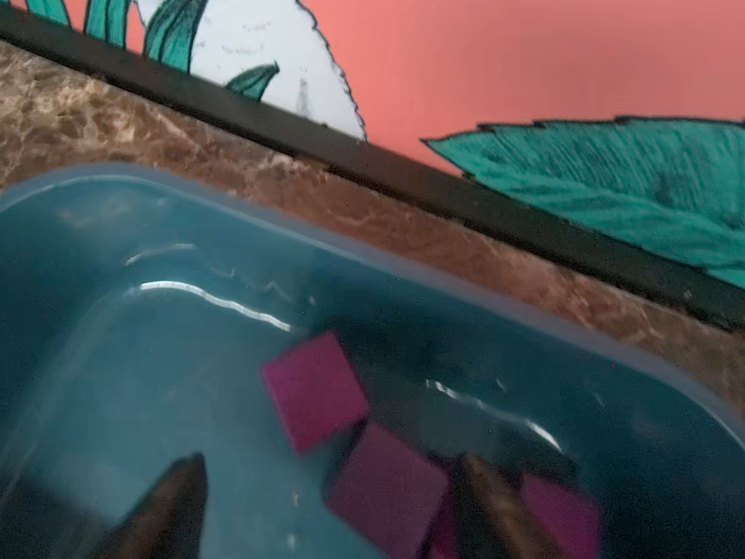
Taken left-right from the claw, the purple brick at (565,512) is located three inches to the right.
Right now, the purple cube at (312,380) is two inches from the gripper tips.
Aligning the fingers with the purple brick at (565,512), as seen in the wrist camera, takes a vertical move of two inches down.
Along the tool axis, the purple brick at (565,512) sits beyond the tool tip by one inch.
